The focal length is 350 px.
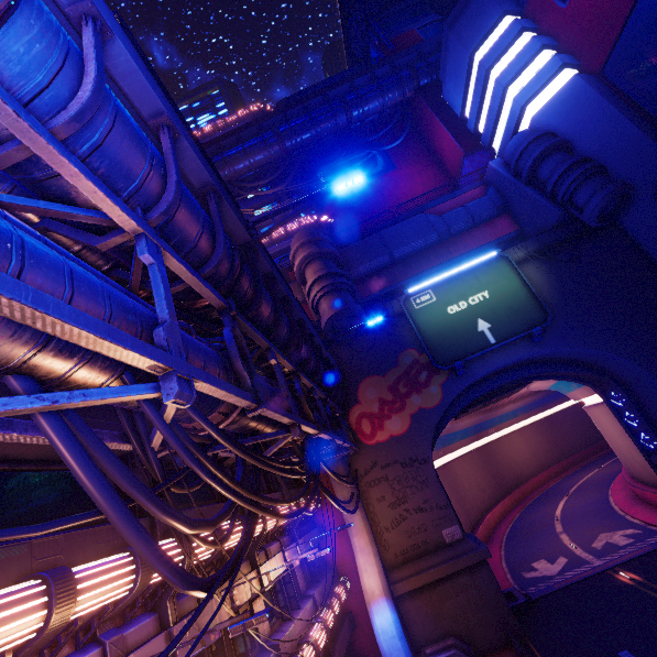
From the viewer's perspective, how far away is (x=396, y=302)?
23.6m

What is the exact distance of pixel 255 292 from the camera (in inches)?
337

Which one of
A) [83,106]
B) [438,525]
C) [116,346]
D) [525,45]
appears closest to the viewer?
[116,346]

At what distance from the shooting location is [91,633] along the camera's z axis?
20.5 ft

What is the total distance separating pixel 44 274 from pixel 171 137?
3.79 metres

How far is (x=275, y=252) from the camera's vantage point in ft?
130

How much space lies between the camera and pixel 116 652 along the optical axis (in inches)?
258

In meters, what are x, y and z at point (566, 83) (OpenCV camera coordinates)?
(16.69, -17.19, 24.78)

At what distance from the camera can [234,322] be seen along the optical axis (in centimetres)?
742

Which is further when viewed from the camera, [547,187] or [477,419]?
[477,419]

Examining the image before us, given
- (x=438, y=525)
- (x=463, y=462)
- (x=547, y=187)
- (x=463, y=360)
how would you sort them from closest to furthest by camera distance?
(x=438, y=525), (x=463, y=360), (x=547, y=187), (x=463, y=462)

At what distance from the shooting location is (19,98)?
366 centimetres

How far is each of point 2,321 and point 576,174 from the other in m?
26.2

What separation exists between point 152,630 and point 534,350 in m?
21.8

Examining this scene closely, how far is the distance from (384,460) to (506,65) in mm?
31701

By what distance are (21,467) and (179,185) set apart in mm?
6182

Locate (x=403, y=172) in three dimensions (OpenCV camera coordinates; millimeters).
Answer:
(8725, -18138, 41217)

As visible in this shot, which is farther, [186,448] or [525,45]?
[525,45]

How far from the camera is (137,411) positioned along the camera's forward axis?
559 cm

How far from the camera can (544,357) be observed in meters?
22.2

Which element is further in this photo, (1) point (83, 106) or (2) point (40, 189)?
(2) point (40, 189)

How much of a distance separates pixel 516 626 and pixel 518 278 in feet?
60.8

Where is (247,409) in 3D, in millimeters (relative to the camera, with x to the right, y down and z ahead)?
(-1491, 1500, 6458)
